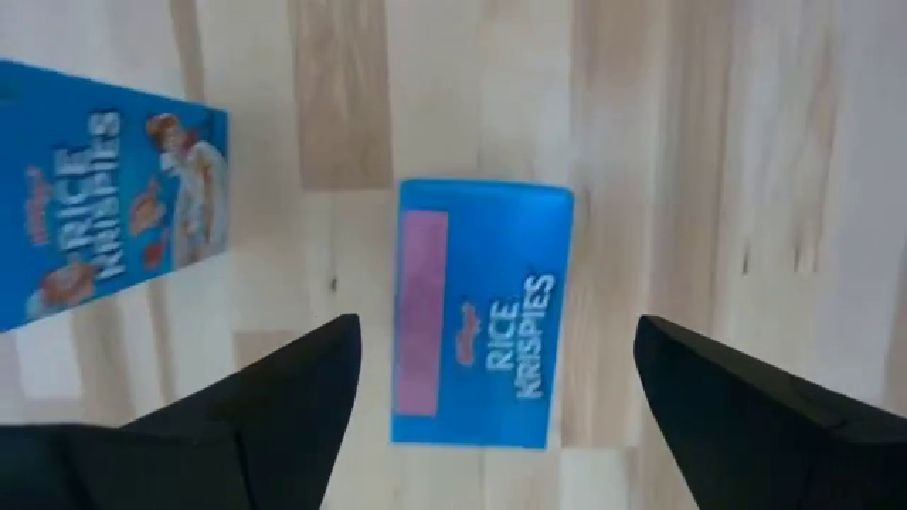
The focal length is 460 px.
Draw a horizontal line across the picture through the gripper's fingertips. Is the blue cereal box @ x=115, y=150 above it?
Yes.
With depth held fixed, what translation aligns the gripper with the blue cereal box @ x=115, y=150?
Left by 12.6 cm, up by 3.6 cm.
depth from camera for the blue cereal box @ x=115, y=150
15.2 cm.
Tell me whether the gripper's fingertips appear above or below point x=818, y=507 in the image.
Above.
